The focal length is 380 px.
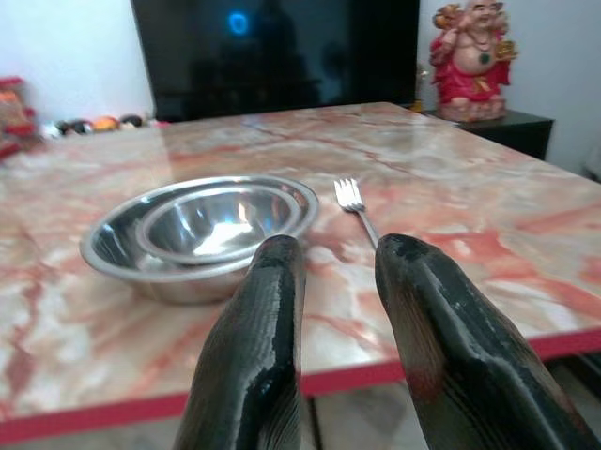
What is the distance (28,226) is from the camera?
0.43 m

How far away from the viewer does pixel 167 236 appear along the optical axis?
29.3 centimetres

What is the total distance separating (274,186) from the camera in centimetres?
34.0

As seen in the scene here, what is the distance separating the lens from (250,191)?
0.34 m

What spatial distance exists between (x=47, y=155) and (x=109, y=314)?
0.67 m

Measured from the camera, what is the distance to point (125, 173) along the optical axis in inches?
23.15

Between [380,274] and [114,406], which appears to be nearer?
[380,274]

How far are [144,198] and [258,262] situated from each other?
0.938 ft

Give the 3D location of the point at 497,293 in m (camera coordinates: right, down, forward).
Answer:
(0.131, 0.049, 0.250)

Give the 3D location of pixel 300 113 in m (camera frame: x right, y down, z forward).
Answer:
(0.001, -0.263, 0.932)

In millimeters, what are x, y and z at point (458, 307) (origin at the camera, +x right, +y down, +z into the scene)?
(27, 15, 64)

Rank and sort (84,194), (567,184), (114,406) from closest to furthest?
1. (114,406)
2. (567,184)
3. (84,194)

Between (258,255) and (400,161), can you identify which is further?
(400,161)

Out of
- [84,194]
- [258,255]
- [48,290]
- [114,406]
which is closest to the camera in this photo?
[258,255]

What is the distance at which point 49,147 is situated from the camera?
84.5cm

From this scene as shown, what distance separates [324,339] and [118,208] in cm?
21.0

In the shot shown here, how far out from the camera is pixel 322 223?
36.3 cm

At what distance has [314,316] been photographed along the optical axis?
246mm

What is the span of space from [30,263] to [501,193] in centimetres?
46.9

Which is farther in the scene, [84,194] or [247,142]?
[247,142]

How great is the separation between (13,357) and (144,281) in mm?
102

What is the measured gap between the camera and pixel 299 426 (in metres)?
0.07

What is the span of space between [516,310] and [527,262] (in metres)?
0.06
